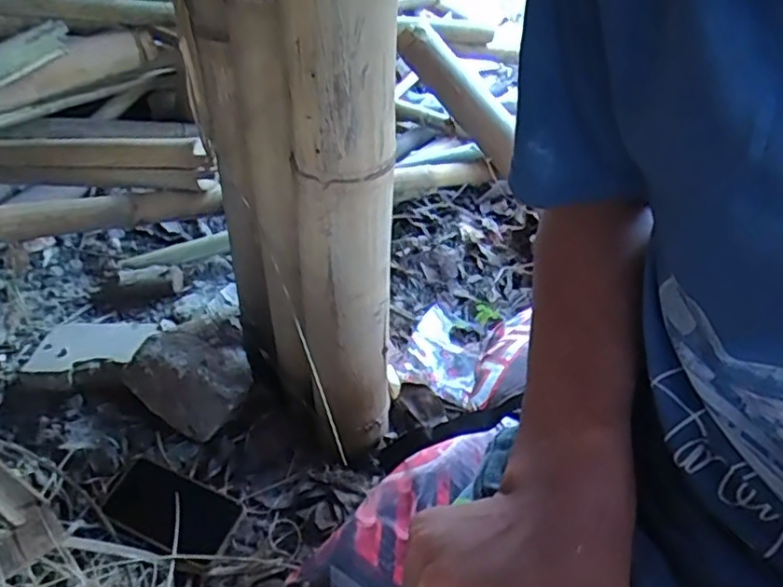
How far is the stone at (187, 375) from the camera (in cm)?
79.0
